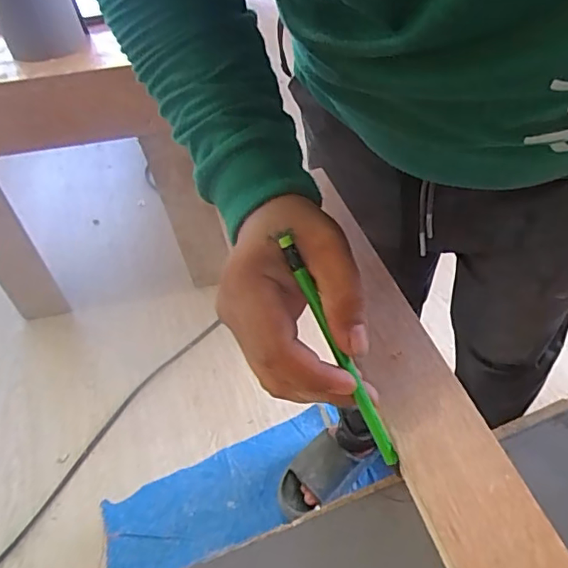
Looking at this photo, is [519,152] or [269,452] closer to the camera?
[519,152]

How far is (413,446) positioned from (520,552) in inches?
2.70

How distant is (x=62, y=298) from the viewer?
63.55 inches

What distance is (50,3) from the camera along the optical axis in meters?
1.117

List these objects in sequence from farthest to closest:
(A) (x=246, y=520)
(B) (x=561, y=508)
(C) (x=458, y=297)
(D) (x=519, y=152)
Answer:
(A) (x=246, y=520)
(C) (x=458, y=297)
(D) (x=519, y=152)
(B) (x=561, y=508)

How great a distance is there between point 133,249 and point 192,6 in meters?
1.411

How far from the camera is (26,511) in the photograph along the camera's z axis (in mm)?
1160

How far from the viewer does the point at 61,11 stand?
44.84 inches

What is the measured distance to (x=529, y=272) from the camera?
0.550m

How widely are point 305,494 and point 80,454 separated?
0.513 metres

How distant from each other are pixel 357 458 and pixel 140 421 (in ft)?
1.661

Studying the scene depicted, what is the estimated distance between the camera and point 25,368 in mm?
1433

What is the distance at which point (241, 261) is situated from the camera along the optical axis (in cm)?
28.3

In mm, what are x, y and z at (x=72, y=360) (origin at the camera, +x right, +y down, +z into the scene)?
(-523, 189, 1431)

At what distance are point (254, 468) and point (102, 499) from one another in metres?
0.302

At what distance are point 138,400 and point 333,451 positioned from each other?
499 mm

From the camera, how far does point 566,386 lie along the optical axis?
3.812ft

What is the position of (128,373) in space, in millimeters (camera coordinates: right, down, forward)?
(-369, 212, 1361)

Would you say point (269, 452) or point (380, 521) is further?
point (269, 452)

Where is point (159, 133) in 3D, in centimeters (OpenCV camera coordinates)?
(-26.0, -32.4, 116.8)

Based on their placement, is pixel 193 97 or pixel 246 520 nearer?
pixel 193 97

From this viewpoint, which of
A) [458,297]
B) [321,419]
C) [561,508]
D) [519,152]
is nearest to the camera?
[561,508]

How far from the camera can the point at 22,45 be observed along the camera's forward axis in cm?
111.6
